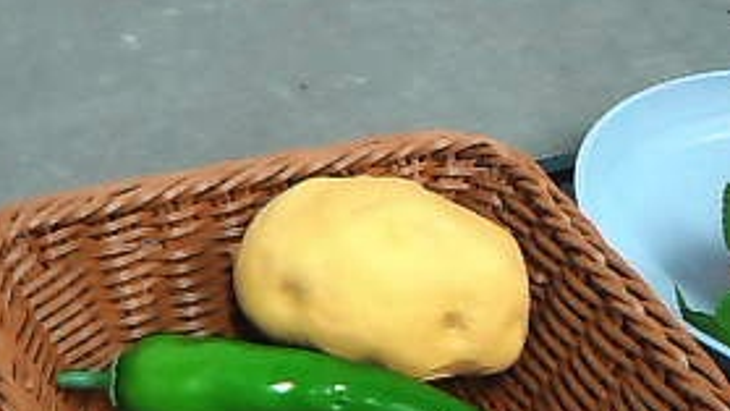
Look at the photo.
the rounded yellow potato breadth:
58 millimeters.
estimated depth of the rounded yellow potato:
347 millimeters.
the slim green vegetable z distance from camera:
352 millimeters.
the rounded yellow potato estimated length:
88 millimeters.
